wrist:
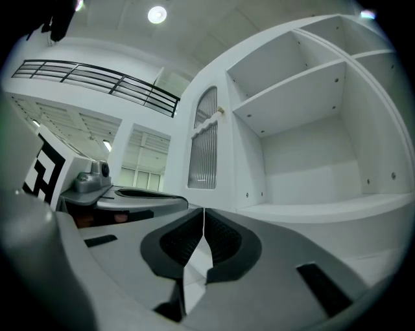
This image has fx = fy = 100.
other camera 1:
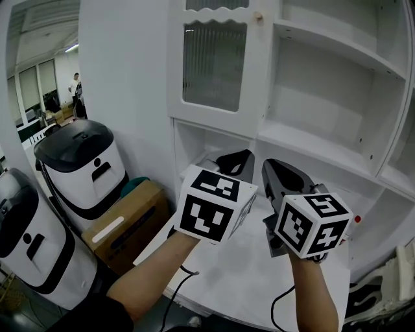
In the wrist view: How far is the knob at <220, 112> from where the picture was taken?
0.32 meters.
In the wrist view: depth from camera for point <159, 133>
1.78 meters.
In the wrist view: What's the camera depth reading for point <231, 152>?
0.26 meters.
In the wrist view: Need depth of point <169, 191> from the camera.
1.31 meters.
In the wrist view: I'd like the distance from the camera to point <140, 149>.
2.79 meters.
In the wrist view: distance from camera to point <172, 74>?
2.46 meters.
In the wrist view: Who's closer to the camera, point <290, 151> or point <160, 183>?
Point <290, 151>.
